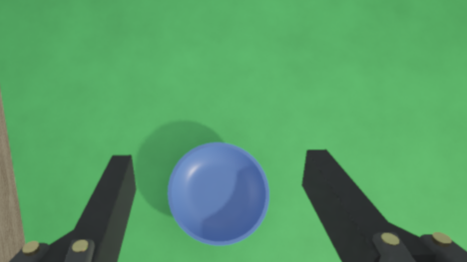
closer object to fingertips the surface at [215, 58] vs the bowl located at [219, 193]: the bowl located at [219, 193]
